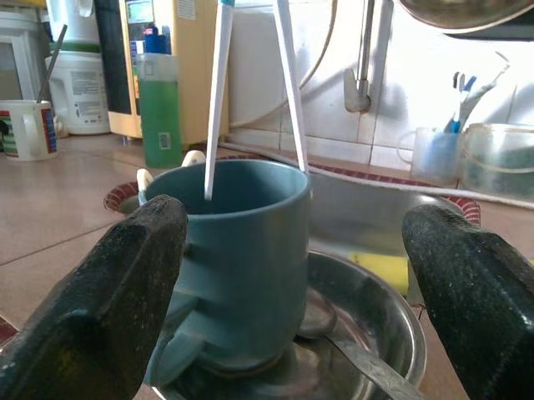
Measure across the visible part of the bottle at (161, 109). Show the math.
Actual size ≈ 5.7 cm
Opposite edges: (140, 111), (178, 109)
Size in the image = √((178 − 140)² + (111 − 109)²) = 38 px
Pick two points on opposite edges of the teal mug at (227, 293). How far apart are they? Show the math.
Actual size ≈ 10.8 cm
Opposite edges: (224, 161), (229, 373)
Size in the image = √((229 − 224)² + (373 − 161)²) = 212 px
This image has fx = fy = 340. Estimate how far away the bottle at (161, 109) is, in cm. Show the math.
Depth = focal length × actual size / size in the image = 340 × 5.7 / 38 = 51.0 cm
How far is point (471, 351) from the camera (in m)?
0.069
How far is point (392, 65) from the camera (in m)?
0.553
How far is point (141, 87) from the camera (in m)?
0.498
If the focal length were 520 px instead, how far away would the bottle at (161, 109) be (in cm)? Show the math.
Depth = focal length × actual size / size in the image = 520 × 5.7 / 38 = 78.0 cm
